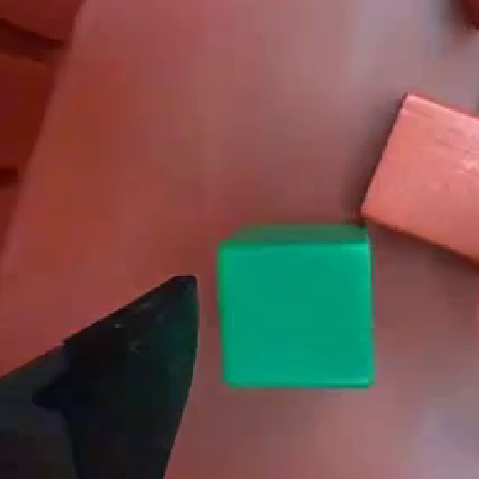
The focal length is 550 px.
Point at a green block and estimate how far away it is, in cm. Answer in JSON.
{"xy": [293, 268], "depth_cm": 10.8}
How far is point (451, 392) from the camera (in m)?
0.141
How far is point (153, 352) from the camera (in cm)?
7.7
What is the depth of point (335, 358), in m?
0.108
